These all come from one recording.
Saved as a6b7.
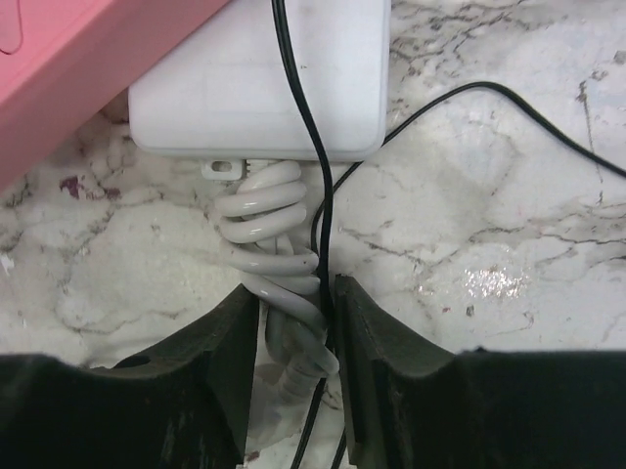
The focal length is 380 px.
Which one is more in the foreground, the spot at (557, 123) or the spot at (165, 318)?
The spot at (557, 123).
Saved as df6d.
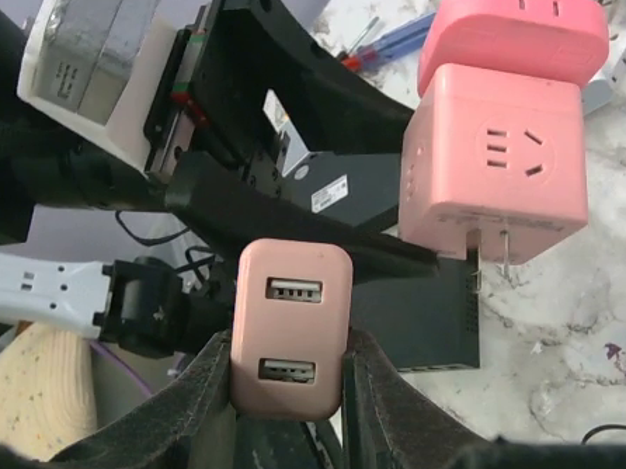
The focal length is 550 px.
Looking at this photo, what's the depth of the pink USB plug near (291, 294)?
12.3 centimetres.
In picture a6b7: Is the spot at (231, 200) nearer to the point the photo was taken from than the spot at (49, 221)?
Yes.
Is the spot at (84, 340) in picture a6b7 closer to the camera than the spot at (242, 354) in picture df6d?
No.
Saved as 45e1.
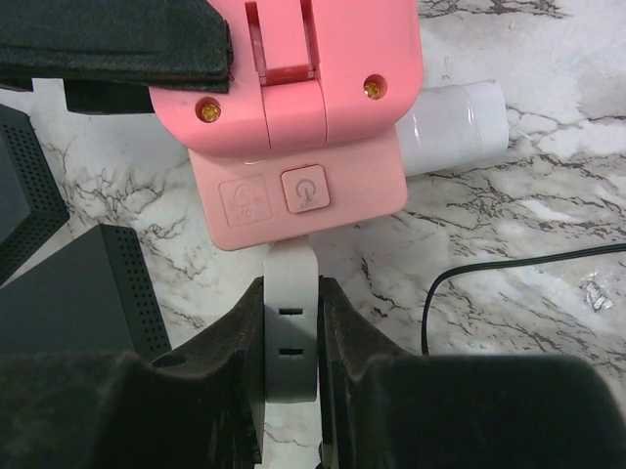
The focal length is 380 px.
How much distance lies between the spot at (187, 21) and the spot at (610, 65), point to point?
16.3 centimetres.
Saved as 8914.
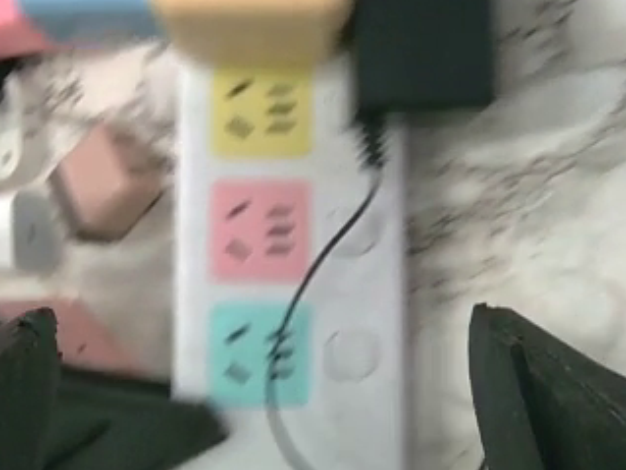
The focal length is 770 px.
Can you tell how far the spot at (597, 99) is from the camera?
25.2 centimetres.
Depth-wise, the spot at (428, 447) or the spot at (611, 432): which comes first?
The spot at (611, 432).
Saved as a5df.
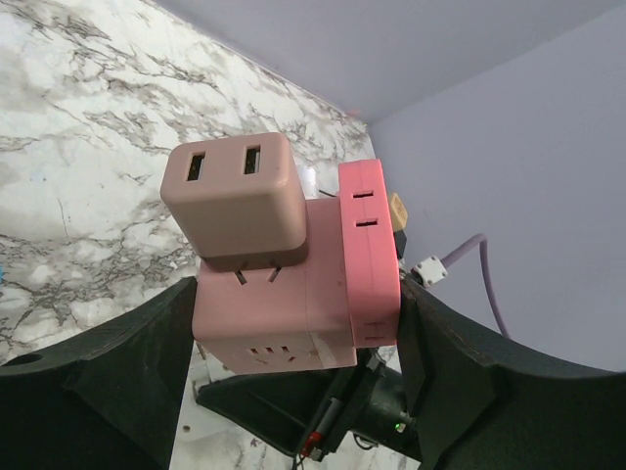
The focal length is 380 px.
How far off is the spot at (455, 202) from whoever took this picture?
87.5 centimetres.
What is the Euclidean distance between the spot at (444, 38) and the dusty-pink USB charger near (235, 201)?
69.6 centimetres.
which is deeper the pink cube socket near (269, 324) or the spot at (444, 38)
The spot at (444, 38).
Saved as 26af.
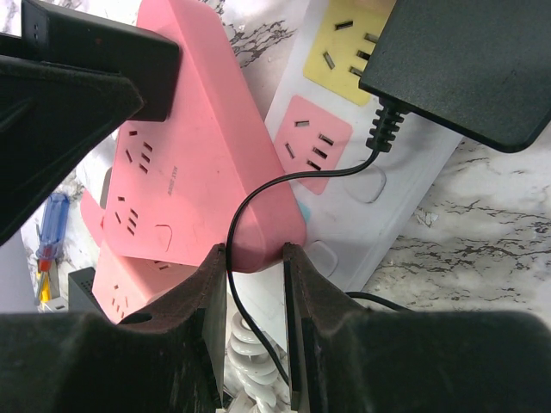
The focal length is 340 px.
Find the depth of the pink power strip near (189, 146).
14.8 centimetres.
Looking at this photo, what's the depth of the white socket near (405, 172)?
12.6 centimetres.
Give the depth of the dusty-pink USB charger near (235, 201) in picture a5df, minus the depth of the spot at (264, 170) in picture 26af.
-3.2 centimetres.
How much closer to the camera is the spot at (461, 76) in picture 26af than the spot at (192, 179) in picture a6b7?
7.3 centimetres.
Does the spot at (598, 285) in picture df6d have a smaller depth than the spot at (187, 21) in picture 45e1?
No.
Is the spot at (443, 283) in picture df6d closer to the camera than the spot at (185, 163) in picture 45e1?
No.
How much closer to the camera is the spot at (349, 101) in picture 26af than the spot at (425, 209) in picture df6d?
7.5 centimetres.
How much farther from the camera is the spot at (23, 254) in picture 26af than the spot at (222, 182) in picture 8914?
29.4 centimetres.
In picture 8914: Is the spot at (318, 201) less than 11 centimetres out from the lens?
No.
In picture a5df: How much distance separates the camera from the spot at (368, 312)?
12.1 centimetres.
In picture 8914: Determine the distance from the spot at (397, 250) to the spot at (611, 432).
17.4 centimetres.
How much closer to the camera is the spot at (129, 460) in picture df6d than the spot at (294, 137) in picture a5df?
57.0 centimetres.
